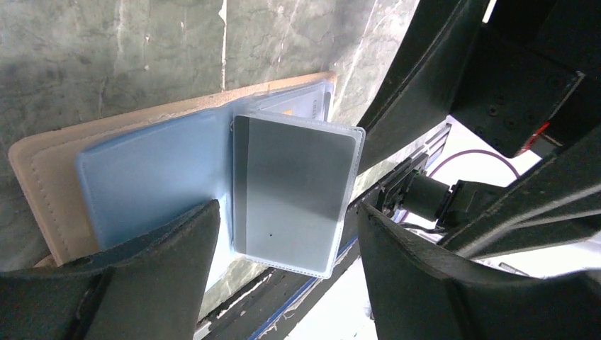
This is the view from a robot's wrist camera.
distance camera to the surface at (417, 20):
120 mm
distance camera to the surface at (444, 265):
73 mm
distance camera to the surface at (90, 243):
110 mm
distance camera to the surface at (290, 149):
135 mm
